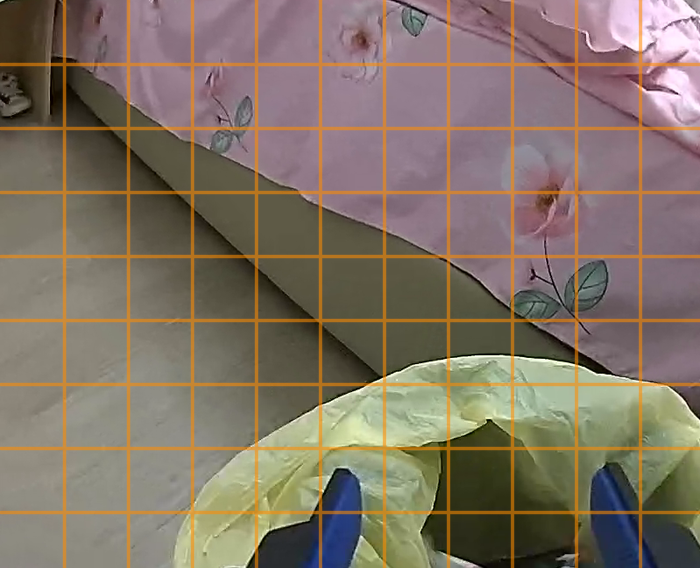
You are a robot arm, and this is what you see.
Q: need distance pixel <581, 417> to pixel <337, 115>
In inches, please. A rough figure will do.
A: Straight line: 22 inches.
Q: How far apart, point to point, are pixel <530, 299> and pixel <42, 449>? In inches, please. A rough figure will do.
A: I get 27 inches.
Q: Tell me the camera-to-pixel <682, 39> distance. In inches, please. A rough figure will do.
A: 18 inches from the camera.
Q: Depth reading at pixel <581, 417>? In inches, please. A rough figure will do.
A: 9 inches from the camera.
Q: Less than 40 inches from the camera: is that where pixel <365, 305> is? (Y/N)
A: Y
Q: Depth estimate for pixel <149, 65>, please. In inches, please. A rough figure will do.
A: Somewhere near 38 inches.
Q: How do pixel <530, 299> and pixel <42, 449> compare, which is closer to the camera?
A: Pixel <530, 299> is closer.
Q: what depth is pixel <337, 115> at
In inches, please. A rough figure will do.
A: It's 27 inches away.
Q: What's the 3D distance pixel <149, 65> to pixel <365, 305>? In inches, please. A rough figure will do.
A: I get 27 inches.
